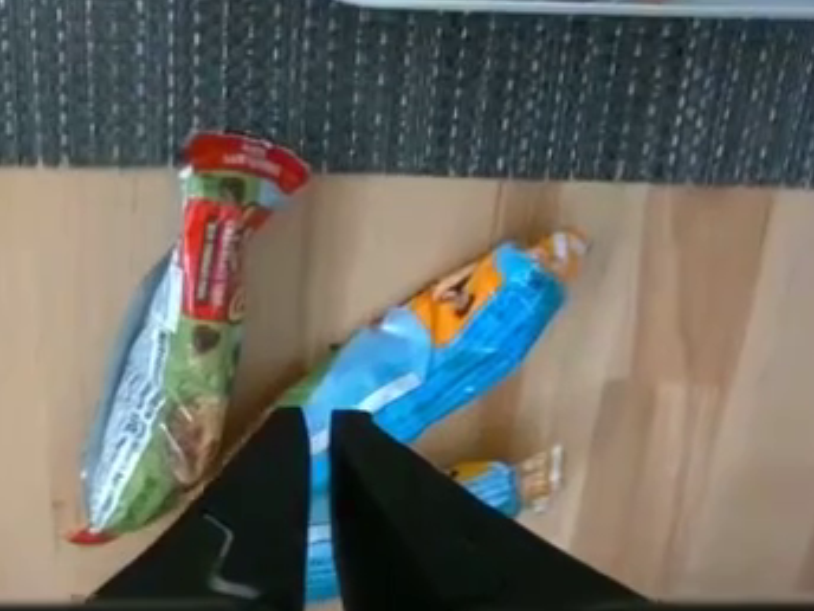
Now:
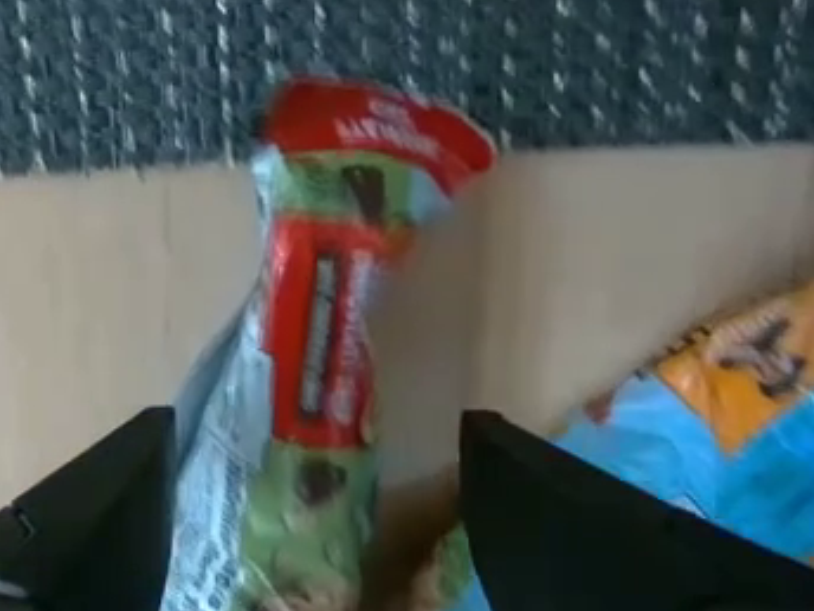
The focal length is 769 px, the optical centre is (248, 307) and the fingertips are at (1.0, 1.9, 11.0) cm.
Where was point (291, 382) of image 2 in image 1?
[193, 285]
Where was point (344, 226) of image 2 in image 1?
[221, 207]
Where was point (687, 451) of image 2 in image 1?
[417, 346]
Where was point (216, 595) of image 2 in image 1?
[149, 411]
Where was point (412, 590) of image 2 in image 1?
[261, 418]
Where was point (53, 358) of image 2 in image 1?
[63, 271]
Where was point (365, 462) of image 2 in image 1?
[231, 331]
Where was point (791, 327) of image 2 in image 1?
[470, 279]
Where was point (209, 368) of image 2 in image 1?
[152, 282]
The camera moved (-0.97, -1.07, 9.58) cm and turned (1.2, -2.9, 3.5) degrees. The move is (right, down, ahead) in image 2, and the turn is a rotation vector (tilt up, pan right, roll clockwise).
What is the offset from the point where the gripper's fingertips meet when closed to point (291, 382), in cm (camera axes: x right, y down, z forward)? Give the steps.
Match in image 1: (193, 285)
Lens distortion: small
With the camera's turn undone = (193, 285) rotated by (-1.2, 2.9, -3.5) degrees = (231, 303)
Disparity in y = 303 − 382 = -79 px
Pixels from centre = 303 − 307 = -4 px
Depth = (focal length × move down − pixels from centre × move ahead) / disparity = (769 × (-1.07) − (-4) × 9.58) / (-79) = (-822.83 − (-38.32)) / (-79) = -784.51 / (-79) = 9.9 cm
Right of the camera = (x − centre x) × depth / focal length = (291 − 248) × 9.9 / 769 = 0.6 cm
Down from the camera = (y − centre y) × depth / focal length = (382 − 307) × 9.9 / 769 = 1.0 cm
Offset = (right, down, depth) − fingertips = (0.6, 1.0, 9.9) − (1.0, 1.9, 11.0) = (-0.4, -0.9, -1.1) cm
Between the fingers? maybe
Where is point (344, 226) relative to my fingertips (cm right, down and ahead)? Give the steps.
Match in image 1: (221, 207)
Lens distortion: small
With the camera's turn undone = (221, 207) rotated by (-1.2, 2.9, -3.5) degrees = (254, 224)
Disparity in x = 254 − 344 = -90 px
Pixels from centre = 254 − 248 = 6 px
Depth = (focal length × move right − pixels from centre × move ahead) / disparity = (769 × (-0.97) − 6 × 9.58) / (-90) = (-745.93 − 57.48) / (-90) = -803.41 / (-90) = 8.9 cm
Right of the camera = (x − centre x) × depth / focal length = (344 − 248) × 8.9 / 769 = 1.1 cm
Down from the camera = (y − centre y) × depth / focal length = (226 − 307) × 8.9 / 769 = -0.9 cm
Offset = (right, down, depth) − fingertips = (1.1, -0.9, 8.9) − (1.0, 1.9, 11.0) = (0.1, -2.8, -2.1) cm
Between the fingers? no
